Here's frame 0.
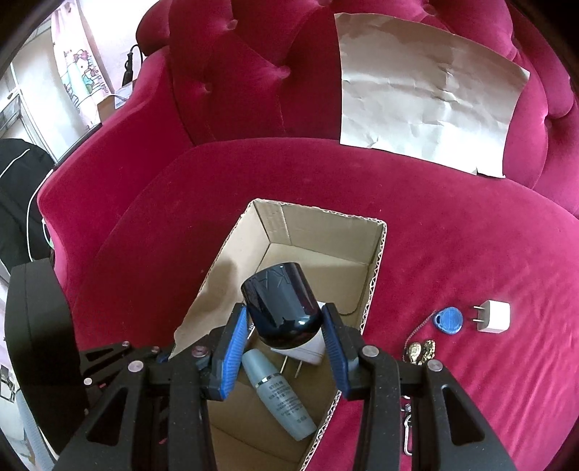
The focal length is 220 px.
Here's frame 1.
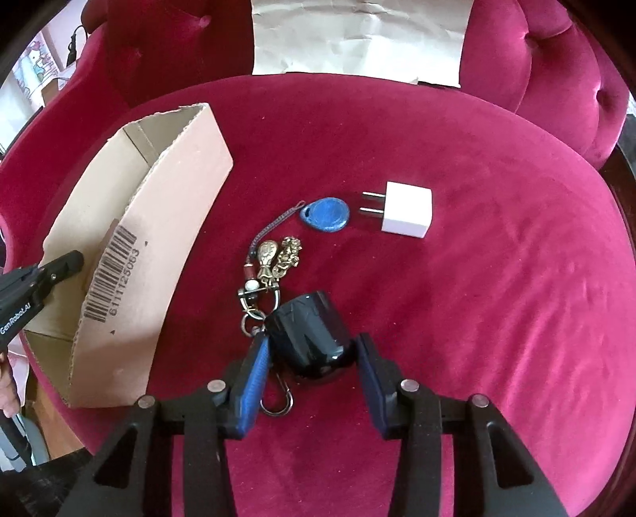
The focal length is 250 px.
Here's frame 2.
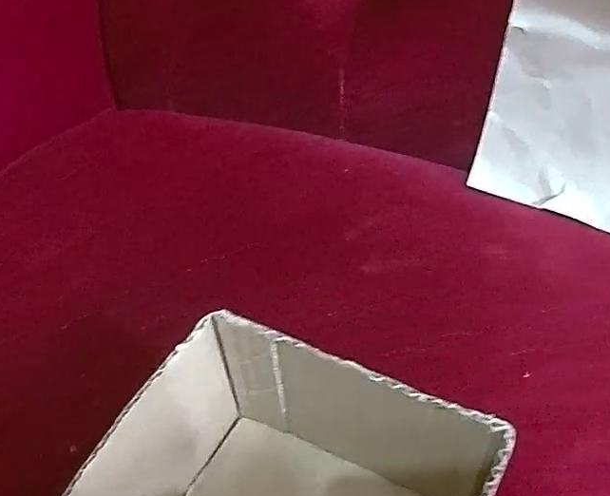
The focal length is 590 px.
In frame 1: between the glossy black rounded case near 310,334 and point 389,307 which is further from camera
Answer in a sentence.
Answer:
Of the glossy black rounded case near 310,334 and point 389,307, the one farther from the camera is point 389,307.
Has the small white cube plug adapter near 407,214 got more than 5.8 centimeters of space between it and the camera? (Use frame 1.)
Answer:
Yes.
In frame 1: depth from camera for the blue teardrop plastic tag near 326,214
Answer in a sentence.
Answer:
Seen from the camera, the blue teardrop plastic tag near 326,214 lies at a depth of 16.2 centimeters.
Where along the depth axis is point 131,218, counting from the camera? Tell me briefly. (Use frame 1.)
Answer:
Point 131,218 has a depth from the camera of 10.4 centimeters.
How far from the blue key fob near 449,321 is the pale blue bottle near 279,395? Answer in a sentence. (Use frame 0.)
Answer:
Taking depth into account, the pale blue bottle near 279,395 and the blue key fob near 449,321 are 16.7 centimeters apart.
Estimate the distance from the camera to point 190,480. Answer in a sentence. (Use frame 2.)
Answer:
Relative to the camera, point 190,480 sits at a depth of 22.9 centimeters.
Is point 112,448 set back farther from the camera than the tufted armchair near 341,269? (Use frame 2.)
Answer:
No.
